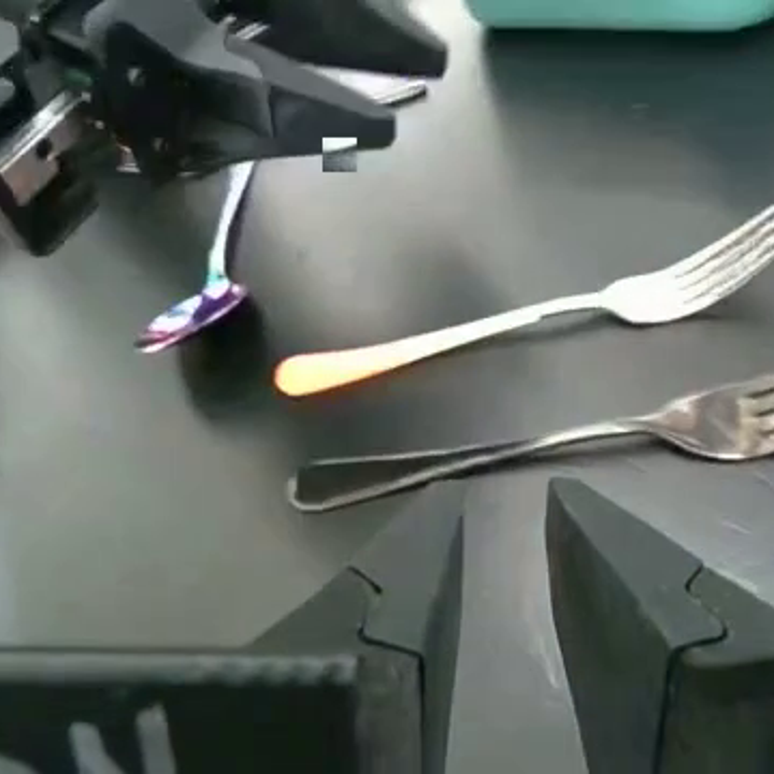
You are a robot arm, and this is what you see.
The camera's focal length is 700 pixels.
> how far do my fingers have to go to hit the fork seen at <648, 299>, each way
A: right 5.8 centimeters / up 0.4 centimeters / forward 12.5 centimeters B: left 5.8 centimeters / up 0.4 centimeters / forward 12.5 centimeters
A: right 5.8 centimeters / up 0.4 centimeters / forward 12.5 centimeters
> How far is it, along the gripper's heading, from the fingertips to the iridescent spoon seen at <198, 310>?
A: 16.7 centimeters B: 27.1 centimeters C: 6.4 centimeters D: 10.3 centimeters
A: 16.7 centimeters
> Relative to the hand, does the iridescent spoon seen at <198, 310> fall on the left or right?
A: left B: right
A: left
